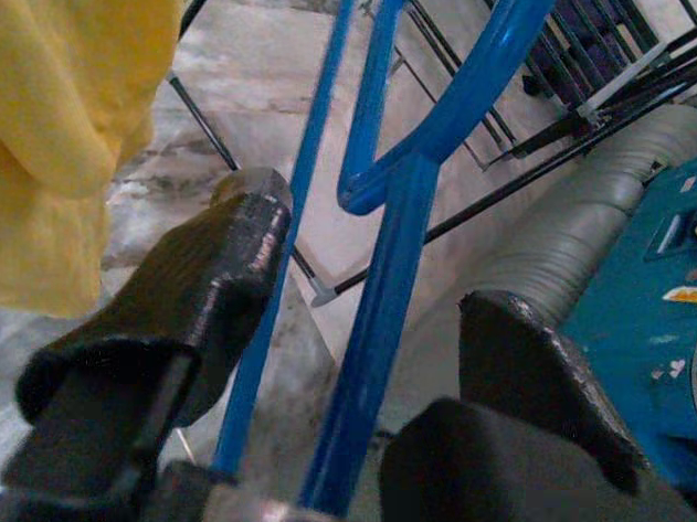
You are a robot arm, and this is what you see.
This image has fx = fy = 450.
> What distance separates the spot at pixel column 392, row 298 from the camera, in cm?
10.4
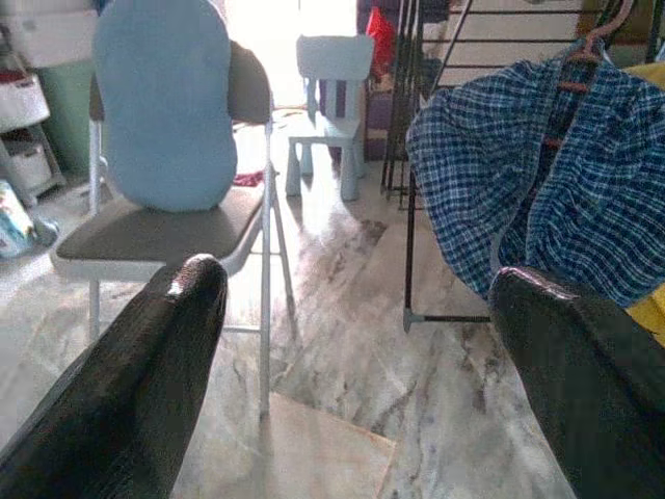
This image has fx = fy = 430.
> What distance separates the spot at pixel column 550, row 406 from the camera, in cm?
7.9
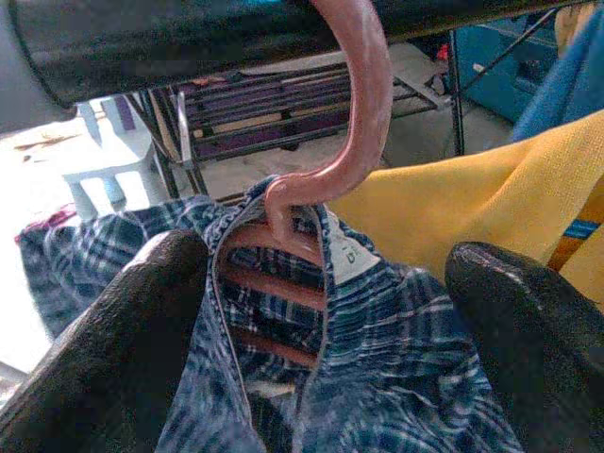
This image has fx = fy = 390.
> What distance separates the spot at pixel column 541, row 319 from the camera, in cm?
6.4
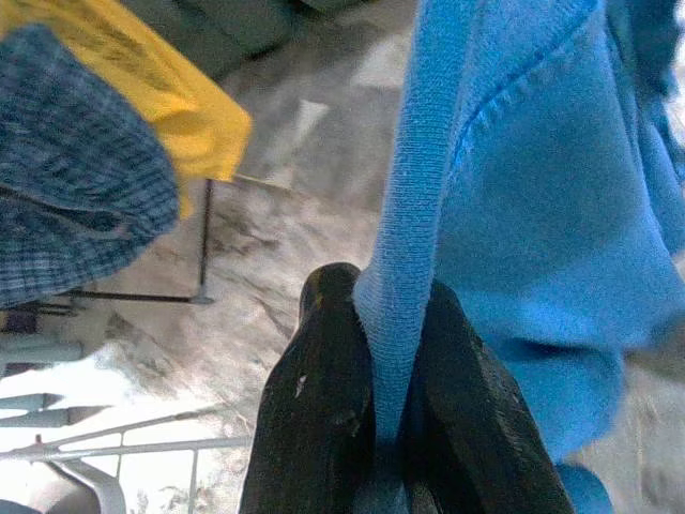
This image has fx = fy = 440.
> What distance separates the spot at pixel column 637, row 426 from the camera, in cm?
63.7
